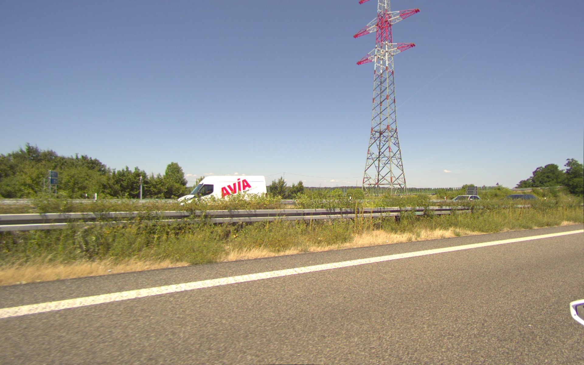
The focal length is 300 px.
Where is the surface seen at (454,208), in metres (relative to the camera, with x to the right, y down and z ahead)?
(6.66, 0.96, 12.45)

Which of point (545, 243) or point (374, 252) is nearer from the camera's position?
point (374, 252)

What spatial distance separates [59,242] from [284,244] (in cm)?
452

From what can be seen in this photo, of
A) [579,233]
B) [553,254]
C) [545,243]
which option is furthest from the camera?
[579,233]

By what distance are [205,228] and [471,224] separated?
9334 millimetres

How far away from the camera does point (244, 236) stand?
280 inches

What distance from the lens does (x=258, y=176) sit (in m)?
21.1

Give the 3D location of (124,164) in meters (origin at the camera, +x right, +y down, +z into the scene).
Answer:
(-23.02, -2.65, 40.72)

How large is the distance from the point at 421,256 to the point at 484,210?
353 inches

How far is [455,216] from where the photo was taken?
11.5m

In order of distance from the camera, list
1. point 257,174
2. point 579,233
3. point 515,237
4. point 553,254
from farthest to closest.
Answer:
point 257,174, point 579,233, point 515,237, point 553,254

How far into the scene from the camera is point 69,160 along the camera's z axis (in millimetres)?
43428

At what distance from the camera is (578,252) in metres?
7.24

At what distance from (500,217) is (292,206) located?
9379mm

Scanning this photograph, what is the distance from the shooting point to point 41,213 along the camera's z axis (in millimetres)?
5750

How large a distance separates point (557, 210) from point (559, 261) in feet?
41.1

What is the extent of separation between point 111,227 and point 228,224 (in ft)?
8.68

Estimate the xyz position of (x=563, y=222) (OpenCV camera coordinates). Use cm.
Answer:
(1198, 163, 1333)

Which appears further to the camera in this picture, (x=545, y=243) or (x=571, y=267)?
(x=545, y=243)

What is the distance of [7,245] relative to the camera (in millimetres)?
5482

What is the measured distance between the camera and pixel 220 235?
745 cm

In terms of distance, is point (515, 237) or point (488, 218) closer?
point (515, 237)

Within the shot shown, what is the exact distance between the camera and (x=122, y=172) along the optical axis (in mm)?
39385
